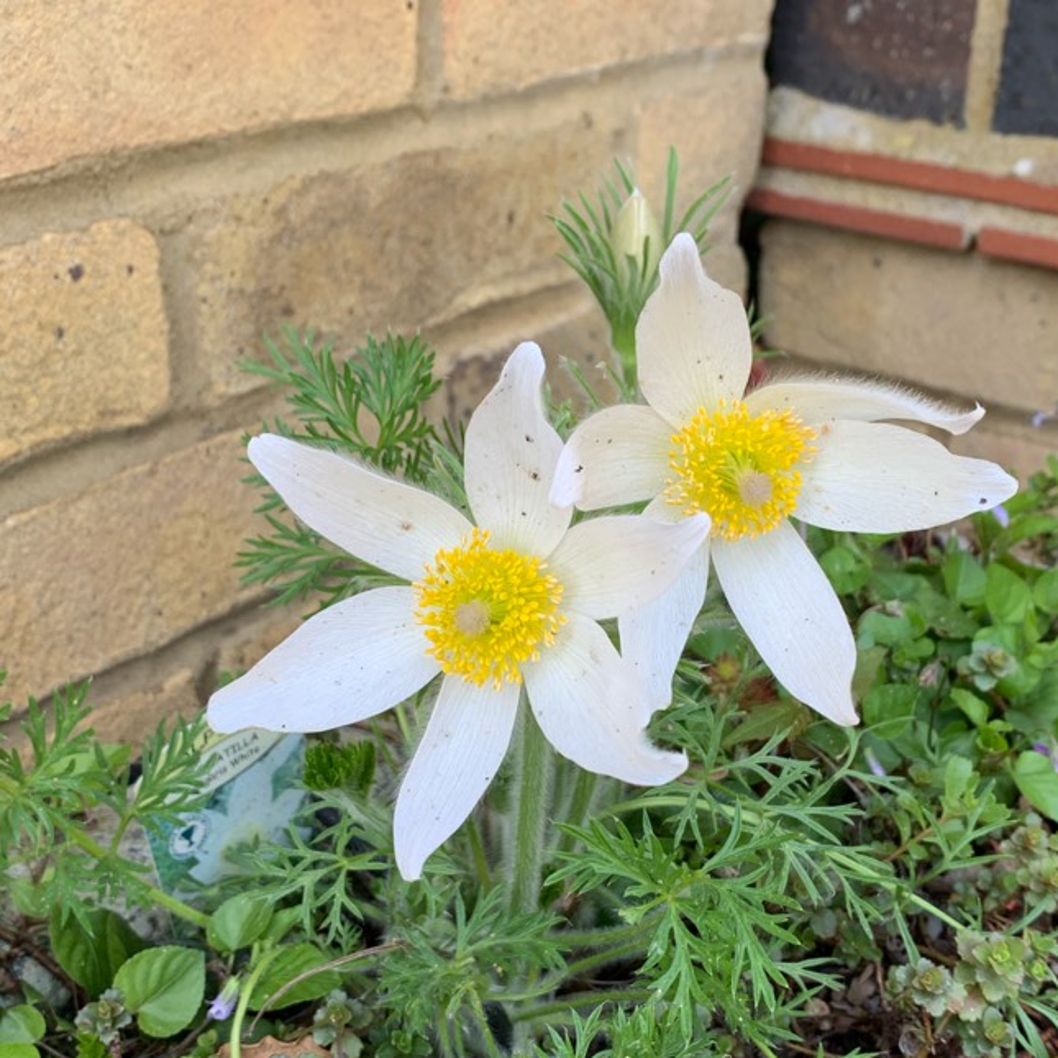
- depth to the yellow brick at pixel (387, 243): 66.4 cm
